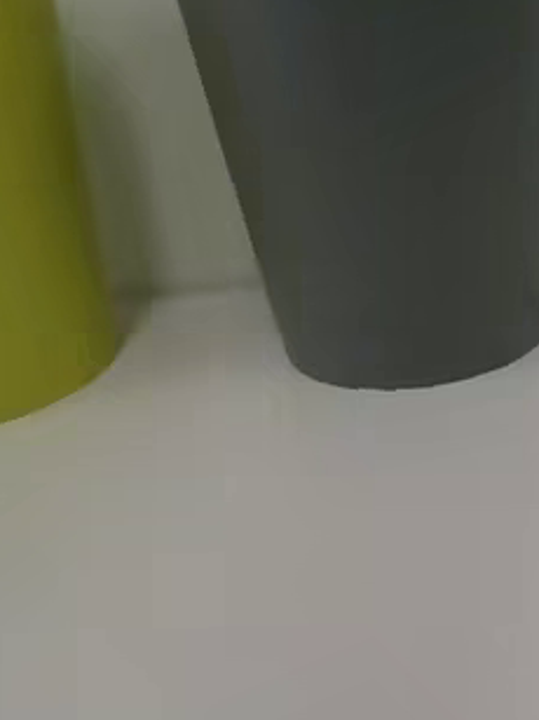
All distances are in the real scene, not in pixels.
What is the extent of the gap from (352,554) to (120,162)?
0.375m

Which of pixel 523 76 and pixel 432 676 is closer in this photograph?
pixel 432 676

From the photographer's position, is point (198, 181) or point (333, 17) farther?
point (198, 181)

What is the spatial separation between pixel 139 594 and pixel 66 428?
0.566 ft

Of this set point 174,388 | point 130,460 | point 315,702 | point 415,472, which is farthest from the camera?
point 174,388

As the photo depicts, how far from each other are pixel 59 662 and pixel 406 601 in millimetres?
130

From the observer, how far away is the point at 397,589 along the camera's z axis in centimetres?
33.4

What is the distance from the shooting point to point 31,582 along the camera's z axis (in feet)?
1.250

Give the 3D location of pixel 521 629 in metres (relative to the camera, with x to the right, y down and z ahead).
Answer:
(0.086, 0.092, 0.302)

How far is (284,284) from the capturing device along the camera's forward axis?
49.2 centimetres

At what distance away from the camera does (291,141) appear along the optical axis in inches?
17.19

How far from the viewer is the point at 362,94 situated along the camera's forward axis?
1.359 feet

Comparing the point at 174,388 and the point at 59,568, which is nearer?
the point at 59,568

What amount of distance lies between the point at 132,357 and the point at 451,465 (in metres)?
0.248

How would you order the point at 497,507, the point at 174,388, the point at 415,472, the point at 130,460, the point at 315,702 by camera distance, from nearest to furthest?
the point at 315,702 → the point at 497,507 → the point at 415,472 → the point at 130,460 → the point at 174,388

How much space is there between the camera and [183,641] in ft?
1.081

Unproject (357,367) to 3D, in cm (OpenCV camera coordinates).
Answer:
(4.6, 0.4, 48.4)

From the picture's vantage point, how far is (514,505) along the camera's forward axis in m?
0.369

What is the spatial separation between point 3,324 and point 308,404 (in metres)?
0.173

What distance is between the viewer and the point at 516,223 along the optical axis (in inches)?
17.93

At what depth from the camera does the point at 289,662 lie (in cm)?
30.9

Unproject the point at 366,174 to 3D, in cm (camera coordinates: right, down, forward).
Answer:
(4.5, -8.3, 43.2)

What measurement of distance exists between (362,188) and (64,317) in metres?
0.198
